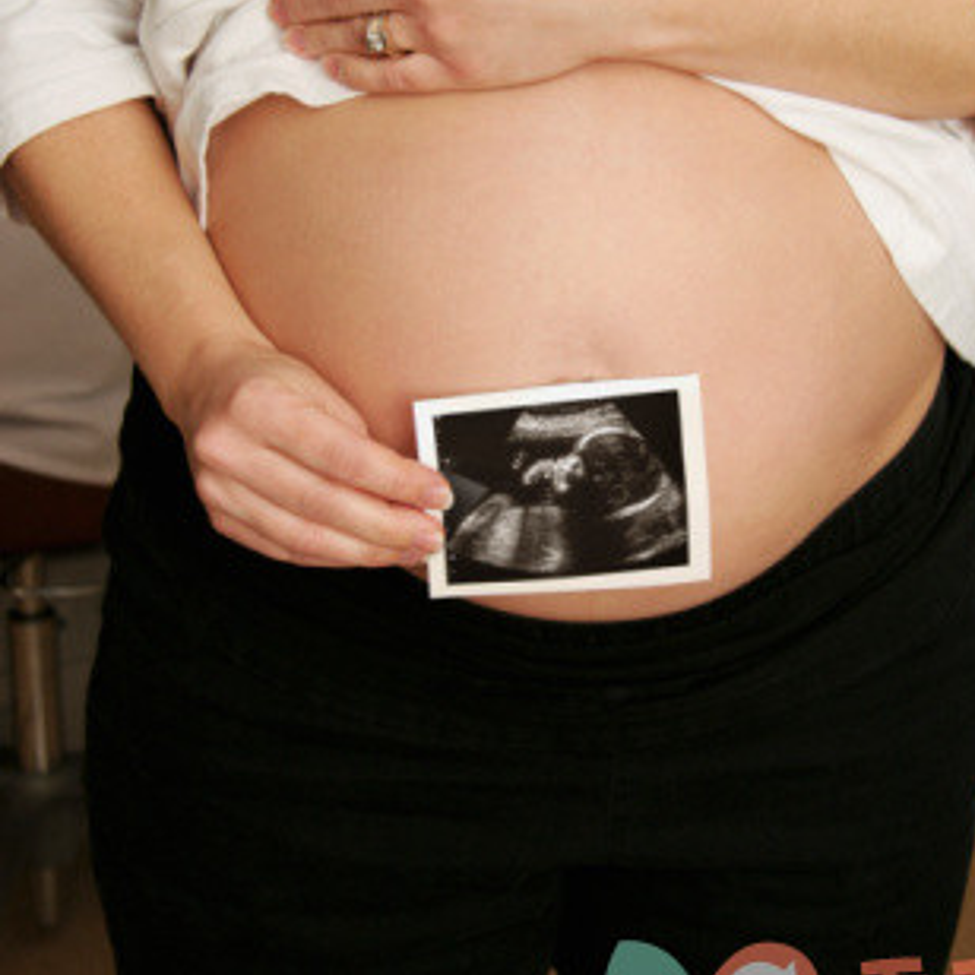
Operator: Need depth of the ultrasound photo from the camera. (in centimetres)
Robot: Depth: 100.9 centimetres.
Operator: What's the ultrasound photo's width? (in centimetres)
Robot: About 10.2 centimetres.
